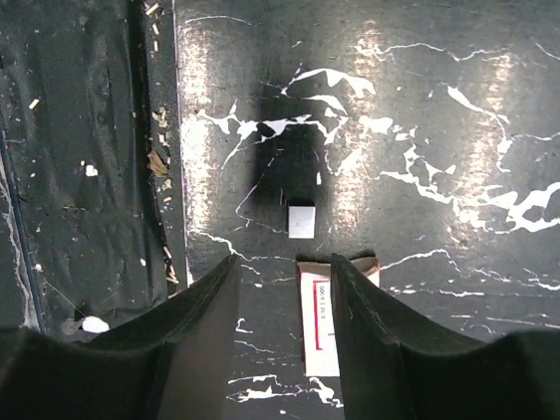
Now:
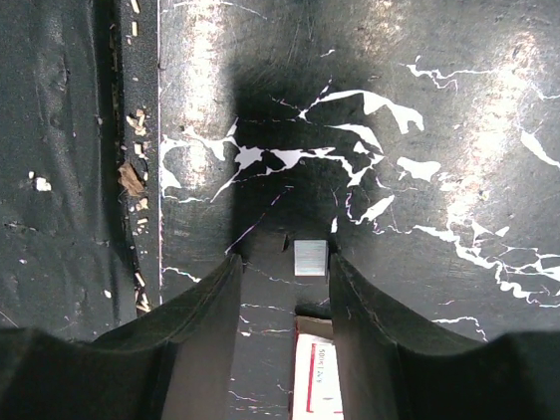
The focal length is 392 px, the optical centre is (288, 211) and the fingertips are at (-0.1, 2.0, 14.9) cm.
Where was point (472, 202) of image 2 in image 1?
[422, 147]
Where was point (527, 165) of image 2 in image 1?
[457, 113]
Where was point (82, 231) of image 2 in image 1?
[121, 207]
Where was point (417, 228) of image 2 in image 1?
[383, 174]
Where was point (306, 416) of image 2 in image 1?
[316, 354]
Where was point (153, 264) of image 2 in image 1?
[178, 237]
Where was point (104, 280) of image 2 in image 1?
[139, 249]
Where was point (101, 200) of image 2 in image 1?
[136, 178]
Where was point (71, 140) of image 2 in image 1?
[112, 132]
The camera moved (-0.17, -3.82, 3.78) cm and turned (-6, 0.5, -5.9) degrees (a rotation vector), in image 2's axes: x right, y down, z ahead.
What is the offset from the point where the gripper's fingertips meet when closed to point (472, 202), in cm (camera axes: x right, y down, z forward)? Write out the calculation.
Match in image 1: (422, 147)
Lens distortion: small
With the camera's turn undone = (422, 147) rotated by (6, -0.5, 5.9) degrees = (429, 119)
Disparity in y = 119 − 202 = -83 px
Pixels from centre = 119 − 211 = -92 px
Depth = (focal length × move down − pixels from centre × move ahead) / disparity = (392 × (-3.82) − (-92) × 3.78) / (-83) = (-1497.44 − (-347.76)) / (-83) = -1149.68 / (-83) = 13.9 cm
Right of the camera = (x − centre x) × depth / focal length = (472 − 288) × 13.9 / 392 = 6.5 cm
Down from the camera = (y − centre y) × depth / focal length = (202 − 211) × 13.9 / 392 = -0.3 cm
Offset = (right, down, depth) − fingertips = (6.5, -0.3, 13.9) − (-0.1, 2.0, 14.9) = (6.6, -2.3, -1.0) cm
Between the fingers? no
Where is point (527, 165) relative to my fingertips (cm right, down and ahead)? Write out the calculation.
Match in image 1: (457, 113)
Lens distortion: small
With the camera's turn undone = (457, 113) rotated by (6, -0.5, 5.9) degrees = (470, 87)
Disparity in y = 87 − 165 = -78 px
Pixels from centre = 87 − 211 = -124 px
Depth = (focal length × move down − pixels from centre × move ahead) / disparity = (392 × (-3.82) − (-124) × 3.78) / (-78) = (-1497.44 − (-468.72)) / (-78) = -1028.72 / (-78) = 13.2 cm
Right of the camera ≈ 8.2 cm
Down from the camera ≈ -1.6 cm
Offset = (right, down, depth) − fingertips = (8.2, -1.6, 13.2) − (-0.1, 2.0, 14.9) = (8.3, -3.6, -1.7) cm
Between the fingers? no
